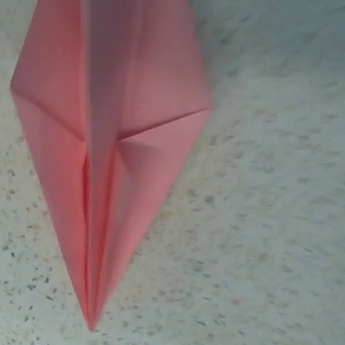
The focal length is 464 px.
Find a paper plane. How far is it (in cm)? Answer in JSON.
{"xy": [111, 120], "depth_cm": 24.0}
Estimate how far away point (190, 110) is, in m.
0.240
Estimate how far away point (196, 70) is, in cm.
24.2
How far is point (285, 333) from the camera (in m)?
0.255
